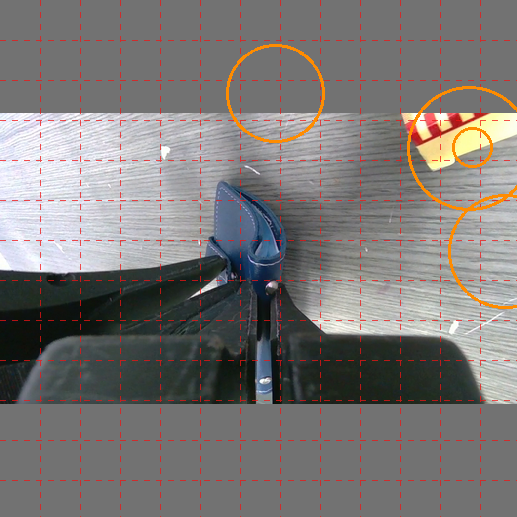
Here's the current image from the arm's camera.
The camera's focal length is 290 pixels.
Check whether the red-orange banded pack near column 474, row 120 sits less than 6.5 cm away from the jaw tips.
No.
